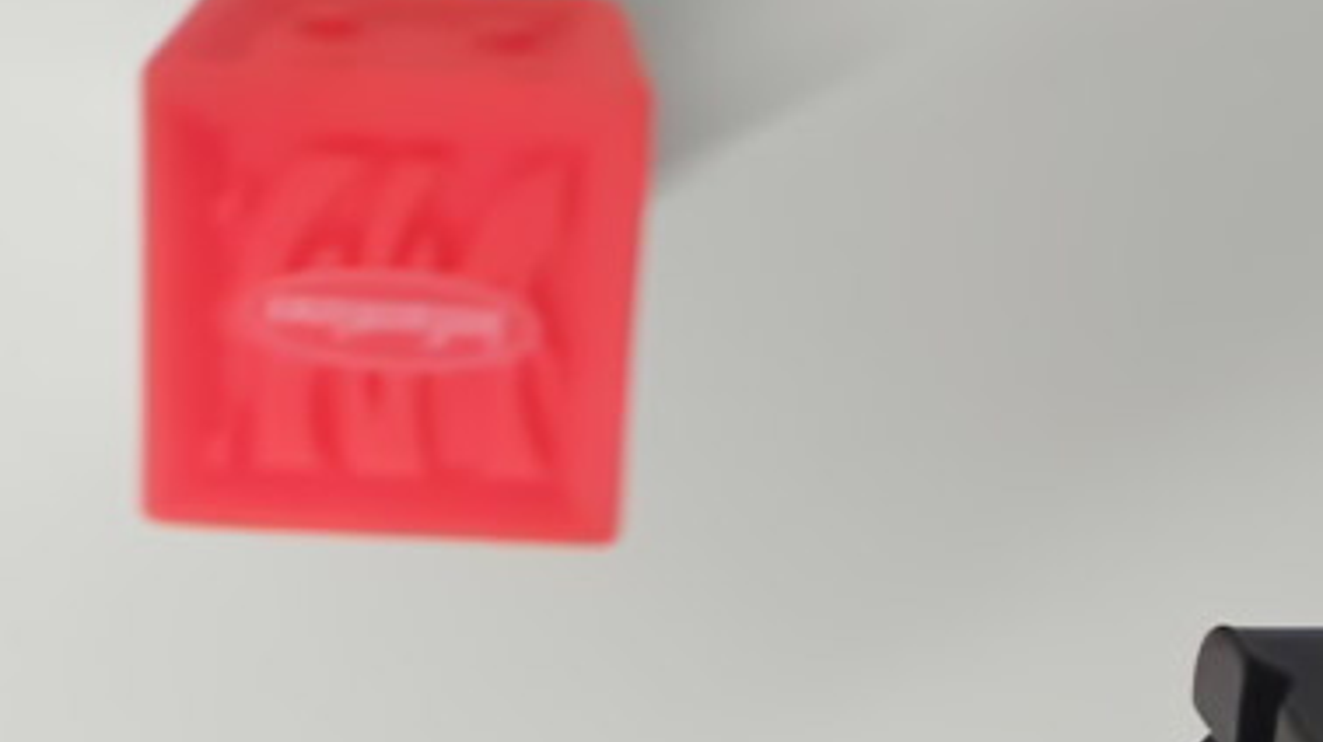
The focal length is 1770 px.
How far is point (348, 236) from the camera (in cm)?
19.3
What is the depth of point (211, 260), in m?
0.19
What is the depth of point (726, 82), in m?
0.29
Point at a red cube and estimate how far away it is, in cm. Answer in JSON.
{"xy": [400, 134], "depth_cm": 19.1}
